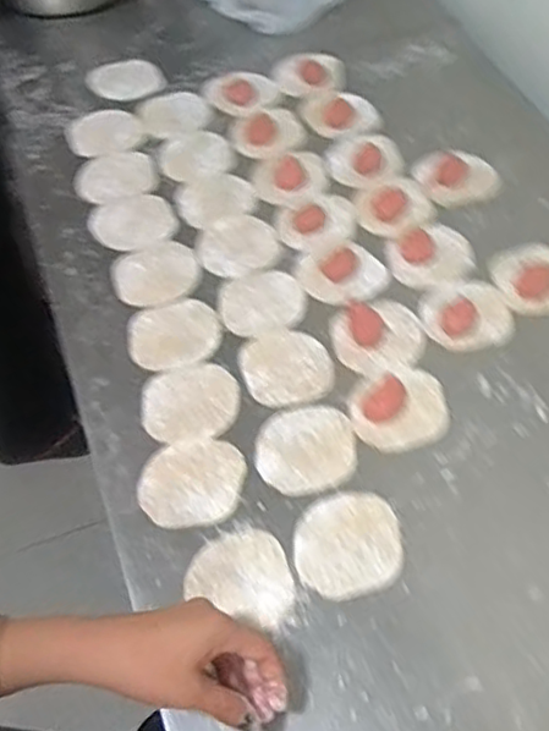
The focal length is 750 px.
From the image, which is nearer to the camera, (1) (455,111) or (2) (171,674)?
(2) (171,674)

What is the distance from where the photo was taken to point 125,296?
76.4 cm

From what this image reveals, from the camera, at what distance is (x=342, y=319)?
0.733m

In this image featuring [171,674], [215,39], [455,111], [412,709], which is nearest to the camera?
[171,674]

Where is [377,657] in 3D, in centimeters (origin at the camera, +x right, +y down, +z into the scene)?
(7.6, 21.6, 55.5)

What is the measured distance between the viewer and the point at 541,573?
0.577m

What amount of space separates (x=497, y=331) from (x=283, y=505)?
27.1 cm

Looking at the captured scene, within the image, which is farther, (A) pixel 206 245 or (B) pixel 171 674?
(A) pixel 206 245

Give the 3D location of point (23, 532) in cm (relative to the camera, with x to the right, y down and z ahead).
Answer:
(-52.1, 34.7, 156.0)

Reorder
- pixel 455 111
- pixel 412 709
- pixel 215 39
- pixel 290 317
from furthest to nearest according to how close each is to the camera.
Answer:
pixel 215 39 > pixel 455 111 > pixel 290 317 > pixel 412 709

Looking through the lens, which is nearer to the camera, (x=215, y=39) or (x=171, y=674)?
(x=171, y=674)

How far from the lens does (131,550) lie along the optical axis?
60.9 cm

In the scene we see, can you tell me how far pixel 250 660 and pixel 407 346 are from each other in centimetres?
33.2

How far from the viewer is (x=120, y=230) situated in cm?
81.9

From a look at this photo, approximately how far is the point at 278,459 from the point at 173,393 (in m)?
0.121

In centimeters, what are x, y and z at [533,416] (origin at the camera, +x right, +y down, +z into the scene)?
(22.8, 4.5, 66.1)

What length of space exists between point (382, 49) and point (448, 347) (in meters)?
0.513

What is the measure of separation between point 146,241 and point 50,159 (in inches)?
7.74

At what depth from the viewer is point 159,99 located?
3.143 feet

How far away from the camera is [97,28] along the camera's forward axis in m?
1.078

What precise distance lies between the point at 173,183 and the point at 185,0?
1.162ft

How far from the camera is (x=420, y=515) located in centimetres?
60.9

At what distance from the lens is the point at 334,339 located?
2.361ft
